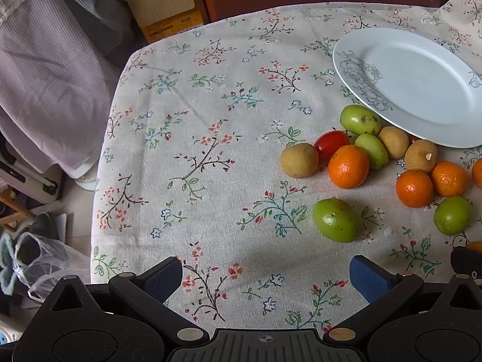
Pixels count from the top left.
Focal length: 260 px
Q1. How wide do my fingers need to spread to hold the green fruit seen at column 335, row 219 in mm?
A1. 32 mm

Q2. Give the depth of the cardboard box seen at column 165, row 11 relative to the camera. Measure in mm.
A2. 374 mm

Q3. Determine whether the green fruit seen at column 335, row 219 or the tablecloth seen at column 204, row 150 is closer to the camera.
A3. the green fruit

